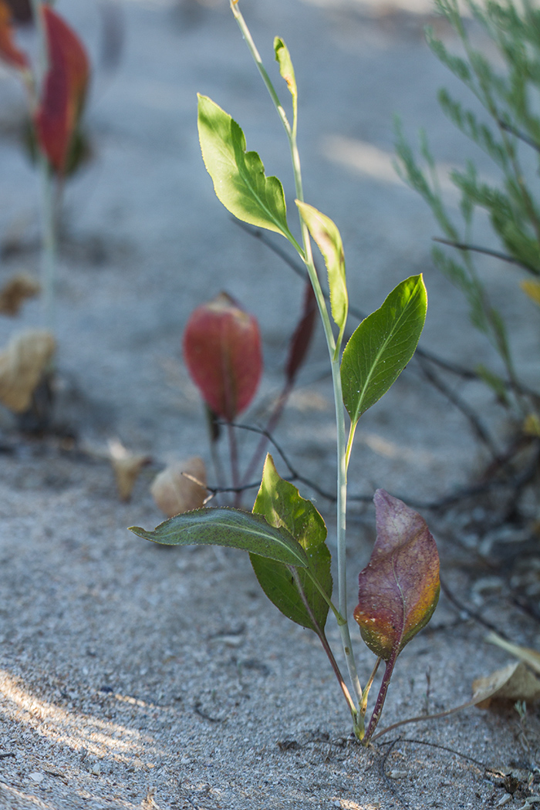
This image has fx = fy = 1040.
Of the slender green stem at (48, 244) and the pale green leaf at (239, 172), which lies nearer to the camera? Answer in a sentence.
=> Pretty sure it's the pale green leaf.
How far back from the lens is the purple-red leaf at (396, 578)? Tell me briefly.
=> 33.1 cm or so.
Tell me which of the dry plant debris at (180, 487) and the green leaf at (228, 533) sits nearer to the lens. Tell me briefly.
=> The green leaf, I think.
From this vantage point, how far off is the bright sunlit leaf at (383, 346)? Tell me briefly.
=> Close to 32.5 cm.
